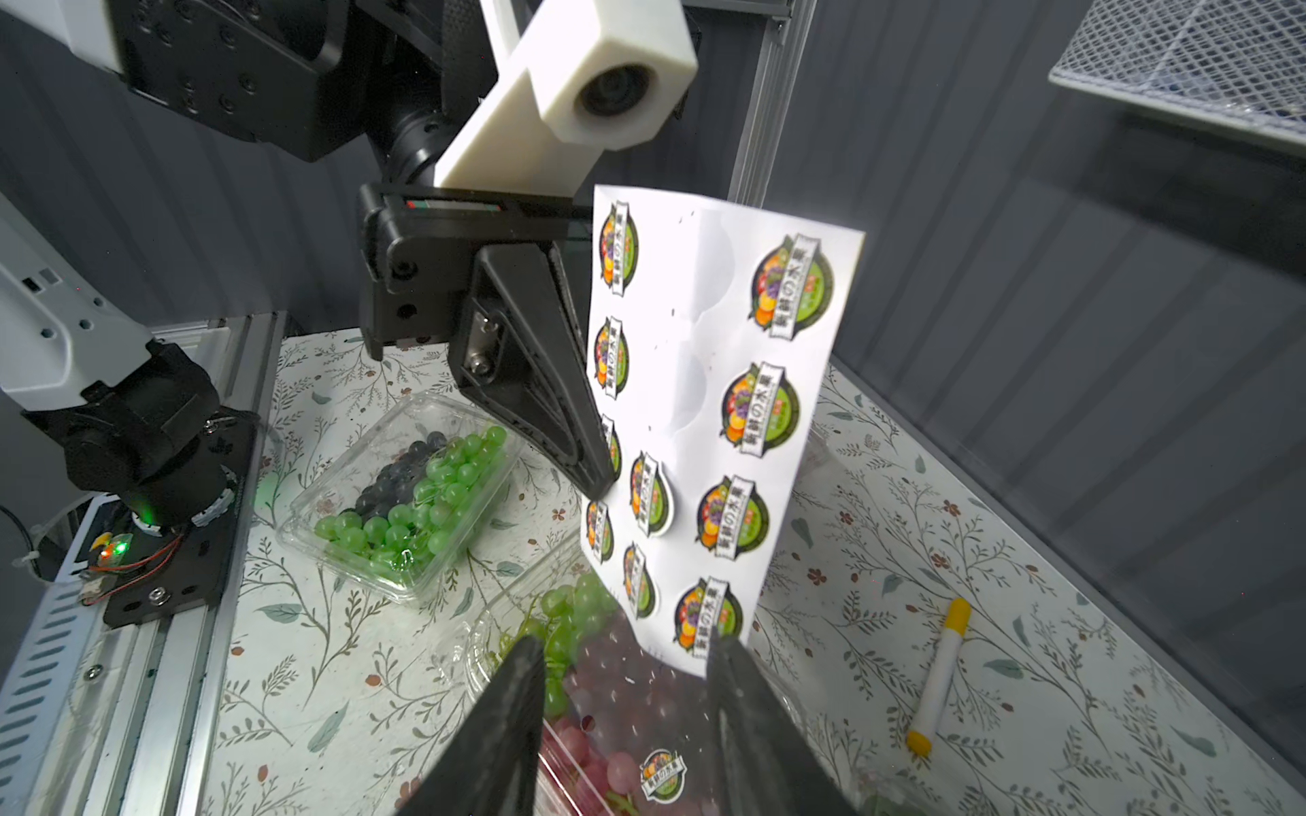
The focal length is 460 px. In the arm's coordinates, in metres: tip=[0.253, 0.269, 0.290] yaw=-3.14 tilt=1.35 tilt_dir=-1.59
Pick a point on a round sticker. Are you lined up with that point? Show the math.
Round sticker: at (662, 776)
Going straight down, the gripper lands: below the image
Gap right in the image ≈ 0.037 m
Gap up in the image ≈ 0.025 m
Image right, in the arm's axes = (cos(yaw), sin(yaw)) = (cos(-3.14), sin(-3.14)) = (-1.000, -0.002)
Image up, in the arm's axes = (-sin(yaw), cos(yaw)) = (0.002, -1.000)
Move = gap right × image right + gap up × image up = 0.037 × (-1.000, -0.002) + 0.025 × (0.002, -1.000) = (-0.037, -0.025) m
Goal = tip + move = (0.253, 0.269) + (-0.037, -0.025) = (0.216, 0.244) m
Distance to move = √((-0.037)² + (-0.025)²) = 0.045 m
Lined up (within 0.02 m)? 0.045 ≥ 0.02, so no
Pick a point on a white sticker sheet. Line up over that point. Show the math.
White sticker sheet: at (707, 396)
Going straight down, the gripper lands: below the image
Gap right in the image ≈ 0.014 m
Gap up in the image ≈ 0.046 m
Image right, in the arm's axes = (cos(yaw), sin(yaw)) = (cos(-3.14), sin(-3.14)) = (-1.000, -0.002)
Image up, in the arm's axes = (-sin(yaw), cos(yaw)) = (0.002, -1.000)
Move = gap right × image right + gap up × image up = 0.014 × (-1.000, -0.002) + 0.046 × (0.002, -1.000) = (-0.014, -0.046) m
Goal = tip + move = (0.253, 0.269) + (-0.014, -0.046) = (0.239, 0.223) m
Distance to move = √((-0.014)² + (-0.046)²) = 0.048 m
Lined up already (within 0.02 m)? 0.048 ≥ 0.02, so no
